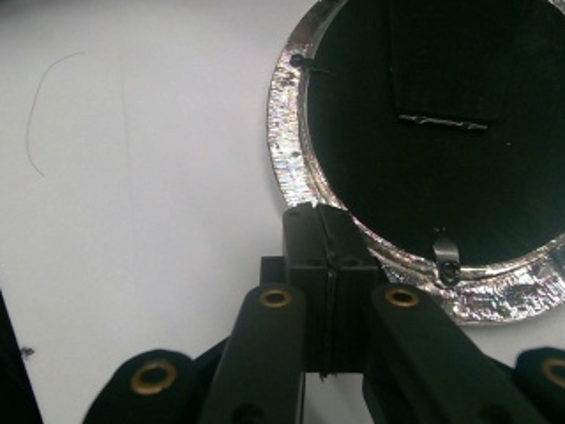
Operator: Checking: how far is pixel (564,324) from my camera right now?
Robot: 10 centimetres
Operator: How far away from the viewer does pixel (498,352) sit?
Robot: 10 centimetres
Operator: Ranking pixel (371,75) and pixel (505,272) by distance from the camera, which comes out farther?
Robot: pixel (371,75)
Operator: Can you tell me whether pixel (343,249) or pixel (387,82) is closer to the camera?
Robot: pixel (343,249)
Operator: What distance is pixel (203,255) from the camera at?
Robot: 12 centimetres
